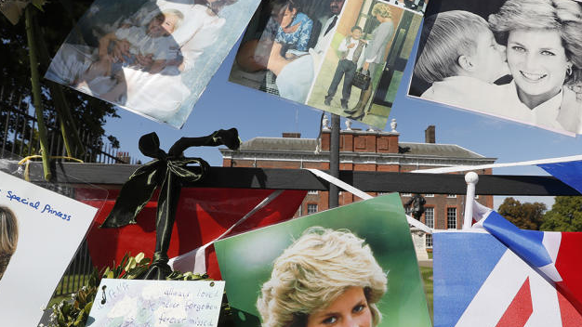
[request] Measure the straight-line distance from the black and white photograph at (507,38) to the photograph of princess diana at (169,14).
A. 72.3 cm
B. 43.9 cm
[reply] B
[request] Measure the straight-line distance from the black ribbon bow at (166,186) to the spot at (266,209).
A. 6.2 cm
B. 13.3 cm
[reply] B
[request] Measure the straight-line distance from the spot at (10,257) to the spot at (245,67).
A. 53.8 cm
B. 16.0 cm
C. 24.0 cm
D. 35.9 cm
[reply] D
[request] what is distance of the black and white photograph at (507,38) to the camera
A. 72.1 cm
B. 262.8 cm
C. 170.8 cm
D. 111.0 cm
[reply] A
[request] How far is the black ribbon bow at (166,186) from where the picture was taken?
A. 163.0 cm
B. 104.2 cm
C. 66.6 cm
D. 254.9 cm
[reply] C
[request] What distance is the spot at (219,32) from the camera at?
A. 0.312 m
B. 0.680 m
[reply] B
